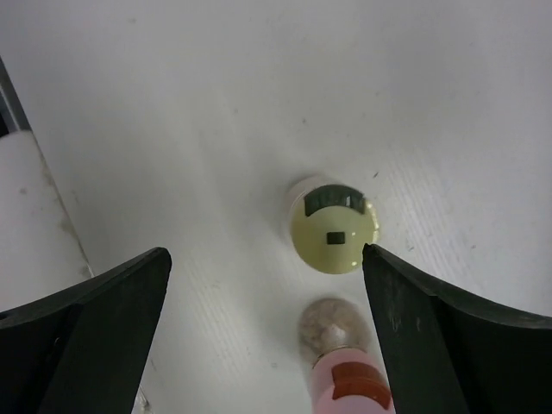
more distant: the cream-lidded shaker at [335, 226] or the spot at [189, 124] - The spot at [189, 124]
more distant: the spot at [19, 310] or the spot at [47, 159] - The spot at [47, 159]
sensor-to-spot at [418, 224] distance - 28 cm
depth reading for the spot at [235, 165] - 28 cm
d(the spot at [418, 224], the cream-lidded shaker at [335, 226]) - 14 cm
